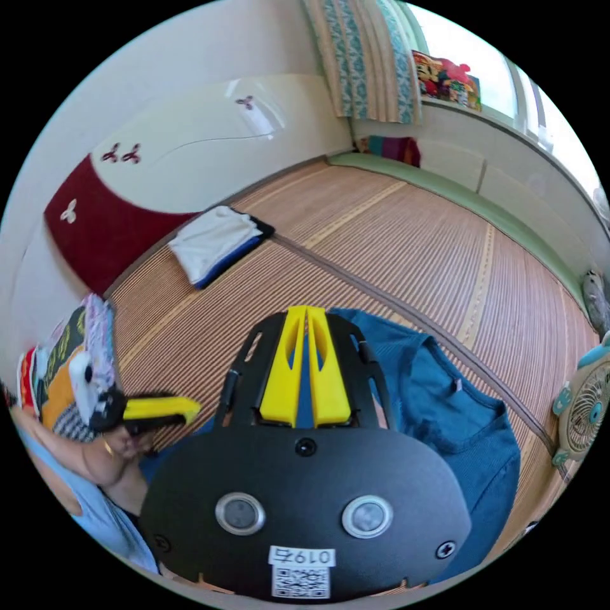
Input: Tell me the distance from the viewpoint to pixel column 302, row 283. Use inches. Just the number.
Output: 19.6
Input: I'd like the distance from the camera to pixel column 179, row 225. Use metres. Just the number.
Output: 0.746
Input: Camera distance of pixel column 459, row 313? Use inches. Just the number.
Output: 15.1
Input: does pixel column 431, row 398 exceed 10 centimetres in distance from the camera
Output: yes
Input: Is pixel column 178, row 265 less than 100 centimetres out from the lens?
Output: yes
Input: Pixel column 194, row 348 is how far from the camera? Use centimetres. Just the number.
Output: 42.1
